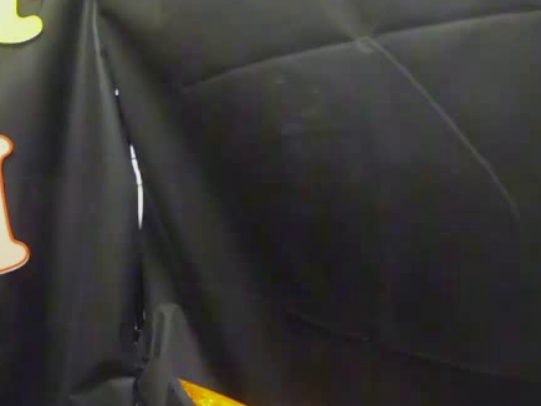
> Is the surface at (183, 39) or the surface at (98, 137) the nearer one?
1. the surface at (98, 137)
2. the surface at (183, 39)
2.
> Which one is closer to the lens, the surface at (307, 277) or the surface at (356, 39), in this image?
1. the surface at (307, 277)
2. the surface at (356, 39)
2.
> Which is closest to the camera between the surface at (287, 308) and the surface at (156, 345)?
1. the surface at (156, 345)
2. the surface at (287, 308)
2.
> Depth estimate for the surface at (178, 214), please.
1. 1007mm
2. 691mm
2.
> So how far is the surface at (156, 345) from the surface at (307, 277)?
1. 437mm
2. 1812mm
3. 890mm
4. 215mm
1.
